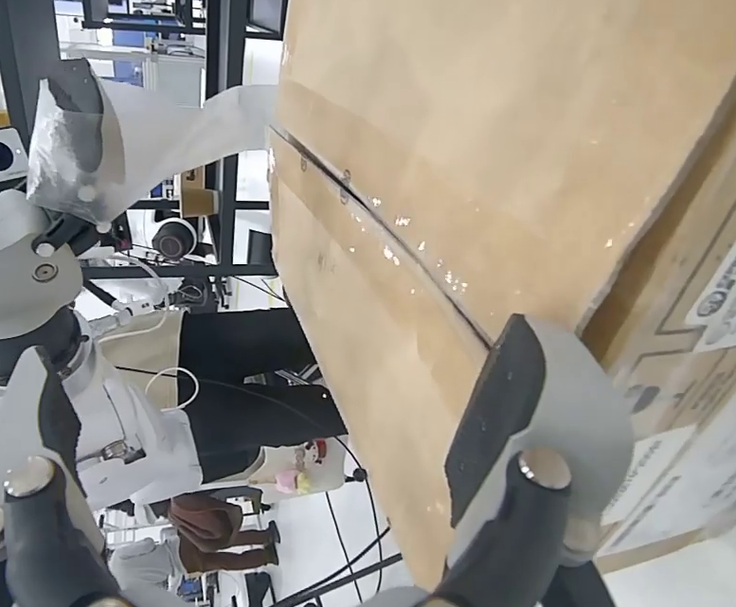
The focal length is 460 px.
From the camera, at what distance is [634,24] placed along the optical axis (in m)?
0.096

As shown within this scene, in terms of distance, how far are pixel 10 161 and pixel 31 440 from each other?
0.248 metres

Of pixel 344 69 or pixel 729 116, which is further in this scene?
pixel 344 69

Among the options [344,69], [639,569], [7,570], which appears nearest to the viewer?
[7,570]

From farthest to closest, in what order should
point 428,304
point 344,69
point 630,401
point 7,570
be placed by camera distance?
point 344,69 → point 428,304 → point 630,401 → point 7,570

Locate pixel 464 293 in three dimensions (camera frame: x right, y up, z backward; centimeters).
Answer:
(2.7, 0.2, -13.8)

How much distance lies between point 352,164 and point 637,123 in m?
0.121

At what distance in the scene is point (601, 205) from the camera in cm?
10.4

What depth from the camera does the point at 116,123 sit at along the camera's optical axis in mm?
168

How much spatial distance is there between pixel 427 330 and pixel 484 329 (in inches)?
1.15

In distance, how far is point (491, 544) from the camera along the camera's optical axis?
70 millimetres

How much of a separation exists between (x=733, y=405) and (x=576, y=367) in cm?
9.6

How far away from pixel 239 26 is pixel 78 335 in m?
0.633

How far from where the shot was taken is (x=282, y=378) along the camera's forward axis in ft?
3.241

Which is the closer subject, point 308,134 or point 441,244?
point 441,244

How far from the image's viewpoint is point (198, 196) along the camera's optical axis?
960 mm

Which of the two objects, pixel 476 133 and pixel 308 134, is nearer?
pixel 476 133

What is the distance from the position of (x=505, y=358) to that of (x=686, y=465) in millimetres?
112

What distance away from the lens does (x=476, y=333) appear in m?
0.135

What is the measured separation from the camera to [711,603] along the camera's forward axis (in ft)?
0.788

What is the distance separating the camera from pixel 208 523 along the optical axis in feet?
3.878

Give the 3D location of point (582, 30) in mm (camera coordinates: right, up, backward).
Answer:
(48, 61, -107)

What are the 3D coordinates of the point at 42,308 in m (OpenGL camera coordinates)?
(-0.162, -0.004, -0.206)
